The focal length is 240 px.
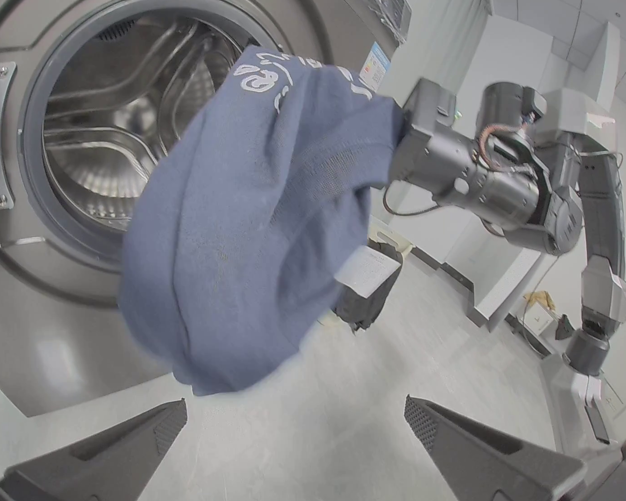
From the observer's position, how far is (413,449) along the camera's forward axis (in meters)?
0.50

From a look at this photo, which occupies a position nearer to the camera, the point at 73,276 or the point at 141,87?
the point at 73,276

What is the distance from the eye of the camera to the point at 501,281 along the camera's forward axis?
4.766ft

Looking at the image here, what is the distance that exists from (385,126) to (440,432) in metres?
0.16

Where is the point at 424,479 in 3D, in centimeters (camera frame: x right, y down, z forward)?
(32.3, 59.6, 41.8)

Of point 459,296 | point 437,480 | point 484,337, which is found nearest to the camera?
point 437,480

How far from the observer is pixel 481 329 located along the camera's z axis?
5.277 ft

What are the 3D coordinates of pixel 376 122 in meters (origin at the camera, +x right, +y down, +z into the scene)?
(0.040, -0.080, 0.139)

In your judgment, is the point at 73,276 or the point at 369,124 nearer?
the point at 369,124

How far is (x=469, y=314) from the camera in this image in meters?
1.63

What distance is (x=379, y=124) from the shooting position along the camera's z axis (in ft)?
0.46

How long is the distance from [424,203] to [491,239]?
839 millimetres

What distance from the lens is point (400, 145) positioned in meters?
0.15

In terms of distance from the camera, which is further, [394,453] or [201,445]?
[394,453]

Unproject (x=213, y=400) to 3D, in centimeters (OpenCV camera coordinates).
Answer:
(-21.7, 32.7, 42.1)

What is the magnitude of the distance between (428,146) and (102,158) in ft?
1.84

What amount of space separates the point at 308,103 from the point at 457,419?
0.574 ft

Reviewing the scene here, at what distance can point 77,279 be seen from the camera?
201 millimetres

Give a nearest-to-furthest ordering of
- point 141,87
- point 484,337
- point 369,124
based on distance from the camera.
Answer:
point 369,124 < point 141,87 < point 484,337

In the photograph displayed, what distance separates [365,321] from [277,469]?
57.0 cm

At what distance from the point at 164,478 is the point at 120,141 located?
658 millimetres

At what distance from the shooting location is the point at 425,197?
2.32 meters

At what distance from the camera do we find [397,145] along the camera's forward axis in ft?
0.49
